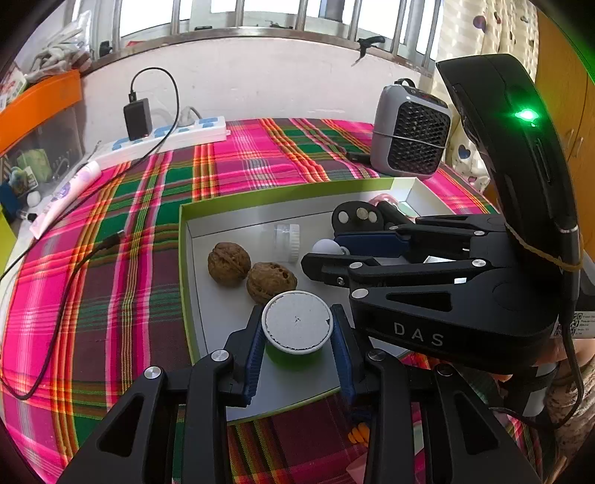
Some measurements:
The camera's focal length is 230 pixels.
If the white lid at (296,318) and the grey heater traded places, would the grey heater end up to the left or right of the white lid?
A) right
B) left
B
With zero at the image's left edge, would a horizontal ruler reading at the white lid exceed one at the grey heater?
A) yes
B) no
B
